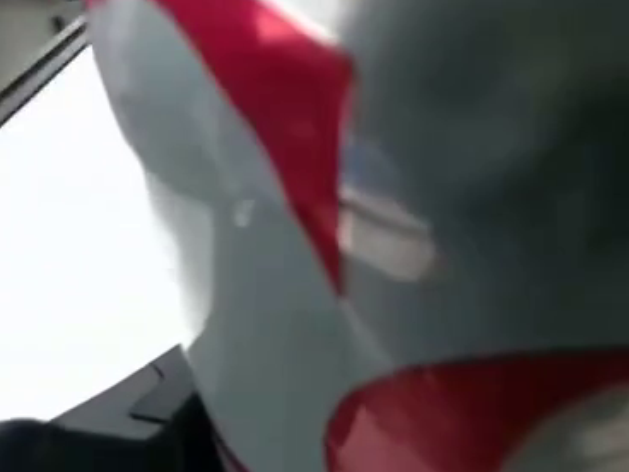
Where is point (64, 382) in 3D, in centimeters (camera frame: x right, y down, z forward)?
(-6.4, 3.8, 15.4)

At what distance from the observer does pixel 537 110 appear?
1.62 inches

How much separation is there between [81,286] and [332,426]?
0.477 ft

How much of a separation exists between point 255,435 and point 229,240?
0.078 feet

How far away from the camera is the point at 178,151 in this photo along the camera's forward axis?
54mm

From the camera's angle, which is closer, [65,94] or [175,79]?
[175,79]

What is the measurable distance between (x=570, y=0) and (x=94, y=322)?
161 millimetres

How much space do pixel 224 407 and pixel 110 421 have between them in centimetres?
1.3

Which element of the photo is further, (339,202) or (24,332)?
(24,332)

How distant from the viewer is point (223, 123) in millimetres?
52

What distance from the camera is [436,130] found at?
4.4 centimetres

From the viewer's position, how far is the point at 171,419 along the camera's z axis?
0.07 metres

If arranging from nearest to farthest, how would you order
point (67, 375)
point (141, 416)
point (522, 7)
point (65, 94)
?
point (522, 7)
point (141, 416)
point (67, 375)
point (65, 94)

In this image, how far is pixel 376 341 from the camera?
5.1 cm

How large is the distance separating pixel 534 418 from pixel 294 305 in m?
0.03

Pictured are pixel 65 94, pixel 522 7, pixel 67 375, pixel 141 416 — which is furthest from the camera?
pixel 65 94

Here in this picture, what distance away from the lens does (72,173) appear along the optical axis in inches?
9.19

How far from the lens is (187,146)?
0.176 feet

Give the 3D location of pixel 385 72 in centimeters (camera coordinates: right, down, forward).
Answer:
(0.6, -1.3, 4.4)

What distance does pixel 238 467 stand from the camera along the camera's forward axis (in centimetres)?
6.9

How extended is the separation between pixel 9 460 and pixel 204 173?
2.7 centimetres

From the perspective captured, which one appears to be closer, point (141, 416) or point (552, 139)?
point (552, 139)

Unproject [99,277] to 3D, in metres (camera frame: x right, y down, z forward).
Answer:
(-0.067, 0.013, 0.185)
